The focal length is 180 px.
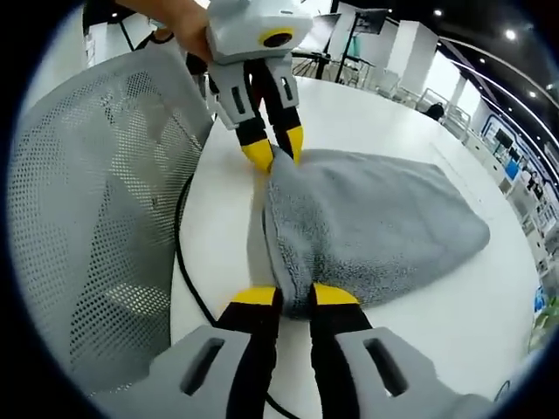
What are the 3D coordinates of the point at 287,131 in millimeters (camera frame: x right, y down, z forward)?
(-2, -74, 179)

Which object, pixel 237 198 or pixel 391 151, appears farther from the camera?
pixel 391 151

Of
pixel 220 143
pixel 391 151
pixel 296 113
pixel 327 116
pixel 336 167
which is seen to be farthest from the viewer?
pixel 327 116

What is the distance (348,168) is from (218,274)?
0.592 feet

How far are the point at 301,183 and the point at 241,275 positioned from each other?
9.6cm

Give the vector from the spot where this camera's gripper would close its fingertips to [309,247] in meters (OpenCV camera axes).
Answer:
(0.004, -0.022, 0.009)

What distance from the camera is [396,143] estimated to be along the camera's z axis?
0.336 meters

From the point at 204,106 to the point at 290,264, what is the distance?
0.919ft

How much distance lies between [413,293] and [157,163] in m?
0.288

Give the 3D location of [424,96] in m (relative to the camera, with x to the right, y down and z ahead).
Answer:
(2.110, -1.682, 1.953)

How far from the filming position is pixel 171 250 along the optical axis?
13.2 centimetres

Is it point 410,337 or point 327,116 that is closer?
point 410,337

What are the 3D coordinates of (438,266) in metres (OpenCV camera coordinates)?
(0.154, 0.065, 0.136)

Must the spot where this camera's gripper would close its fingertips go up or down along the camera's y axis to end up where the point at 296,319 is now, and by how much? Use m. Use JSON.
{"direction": "down", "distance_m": 0.026}

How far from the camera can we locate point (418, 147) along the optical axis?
369 mm

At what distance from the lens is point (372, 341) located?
0.050 m

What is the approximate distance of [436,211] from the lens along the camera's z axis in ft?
0.602

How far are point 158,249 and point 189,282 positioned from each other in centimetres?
4.1

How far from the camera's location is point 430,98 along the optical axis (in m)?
1.888

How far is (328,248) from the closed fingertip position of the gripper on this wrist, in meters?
0.030

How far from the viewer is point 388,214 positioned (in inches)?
6.78

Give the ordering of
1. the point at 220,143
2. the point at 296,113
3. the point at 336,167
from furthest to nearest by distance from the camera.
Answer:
1. the point at 220,143
2. the point at 336,167
3. the point at 296,113

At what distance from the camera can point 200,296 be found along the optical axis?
11.0 centimetres

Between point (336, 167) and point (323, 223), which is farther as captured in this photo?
point (336, 167)

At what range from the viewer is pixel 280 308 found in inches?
3.78

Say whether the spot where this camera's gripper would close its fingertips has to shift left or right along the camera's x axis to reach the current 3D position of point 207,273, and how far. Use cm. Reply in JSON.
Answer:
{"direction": "left", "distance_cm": 7.3}

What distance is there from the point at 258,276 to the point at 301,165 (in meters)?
0.128
